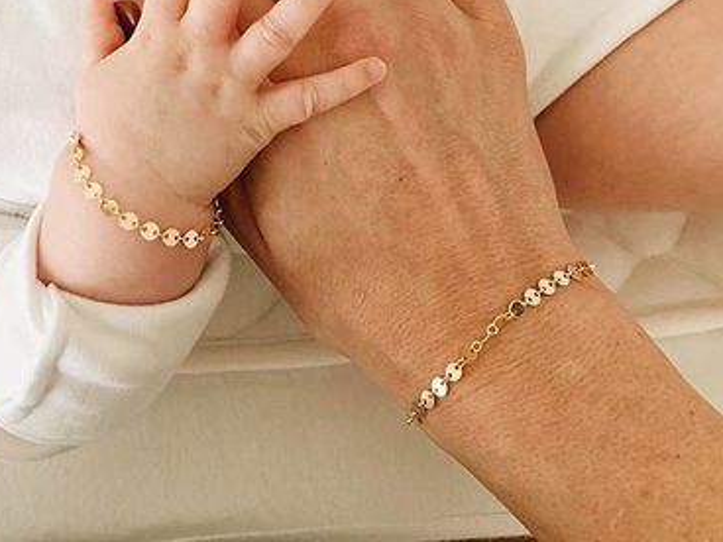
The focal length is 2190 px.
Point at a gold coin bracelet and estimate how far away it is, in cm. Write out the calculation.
Location: (492, 332)
Opposite edges: (407, 415), (588, 262)
Size in the image = sqrt((588 - 407)^2 + (415 - 262)^2) = 237 px
Physical size: about 5.9 cm
Depth = focal length * physical size / size in the image = 2190 * 5.9 / 237 = 54.5 cm
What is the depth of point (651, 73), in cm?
60.6
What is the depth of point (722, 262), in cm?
66.6
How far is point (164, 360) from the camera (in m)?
0.574
